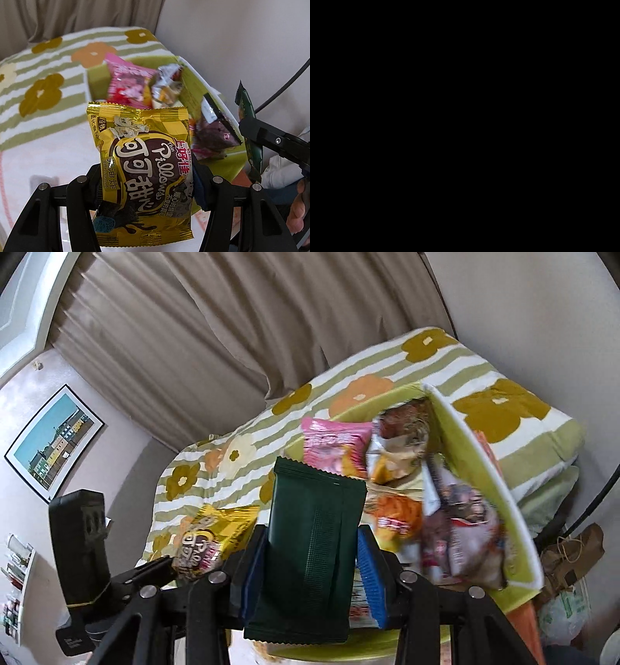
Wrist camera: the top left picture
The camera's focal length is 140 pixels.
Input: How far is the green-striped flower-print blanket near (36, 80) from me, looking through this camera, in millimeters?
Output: Somewhere near 561 mm.
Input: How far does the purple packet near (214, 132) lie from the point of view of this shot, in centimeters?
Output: I'd say 24.2 cm.
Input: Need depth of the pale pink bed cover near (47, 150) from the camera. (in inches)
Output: I'd say 10.8 in.
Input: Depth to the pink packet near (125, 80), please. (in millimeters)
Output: Approximately 251 mm.
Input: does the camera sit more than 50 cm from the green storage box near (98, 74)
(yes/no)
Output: no
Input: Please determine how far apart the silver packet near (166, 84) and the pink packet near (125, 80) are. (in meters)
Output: approx 0.087 m
